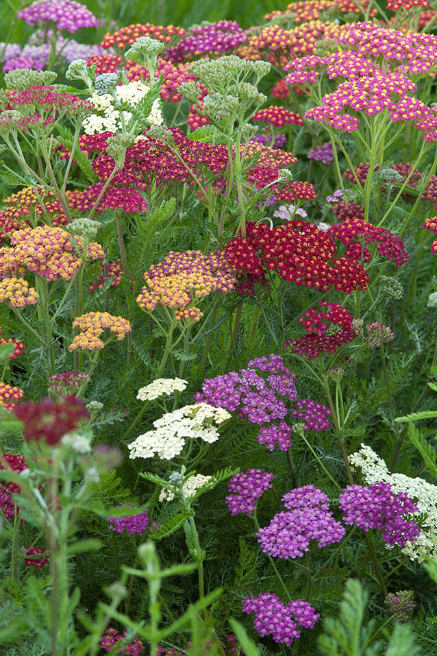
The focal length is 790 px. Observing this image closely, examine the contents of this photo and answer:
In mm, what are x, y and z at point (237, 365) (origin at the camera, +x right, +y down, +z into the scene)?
(84, 168, 3541)

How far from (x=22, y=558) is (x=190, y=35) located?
12.3 ft

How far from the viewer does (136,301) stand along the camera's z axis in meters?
3.19

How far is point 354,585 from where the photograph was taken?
197 centimetres

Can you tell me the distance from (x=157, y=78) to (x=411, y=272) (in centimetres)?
175

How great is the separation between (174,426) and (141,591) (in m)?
0.73

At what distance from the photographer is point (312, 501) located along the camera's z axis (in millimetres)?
2840

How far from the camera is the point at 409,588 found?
12.1 ft

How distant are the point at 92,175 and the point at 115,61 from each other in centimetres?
117

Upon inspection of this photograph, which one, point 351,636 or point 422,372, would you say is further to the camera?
point 422,372

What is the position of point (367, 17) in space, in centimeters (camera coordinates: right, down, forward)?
(89, -186, 478)

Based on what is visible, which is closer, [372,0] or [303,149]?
[372,0]

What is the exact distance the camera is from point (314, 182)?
206 inches

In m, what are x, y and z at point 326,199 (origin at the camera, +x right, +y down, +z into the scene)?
(0.65, -0.77, 4.78)

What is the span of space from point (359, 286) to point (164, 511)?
1203 mm

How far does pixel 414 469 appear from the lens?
395cm

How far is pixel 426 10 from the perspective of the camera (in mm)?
6183

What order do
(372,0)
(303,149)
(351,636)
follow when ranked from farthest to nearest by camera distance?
(303,149) → (372,0) → (351,636)

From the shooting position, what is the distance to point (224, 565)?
3.38 metres

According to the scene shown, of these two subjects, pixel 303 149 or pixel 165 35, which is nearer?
pixel 165 35

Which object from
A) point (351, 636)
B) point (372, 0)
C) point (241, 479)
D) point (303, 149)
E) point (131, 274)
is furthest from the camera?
point (303, 149)

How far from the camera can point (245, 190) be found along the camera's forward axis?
381 centimetres

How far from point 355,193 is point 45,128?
1533 millimetres
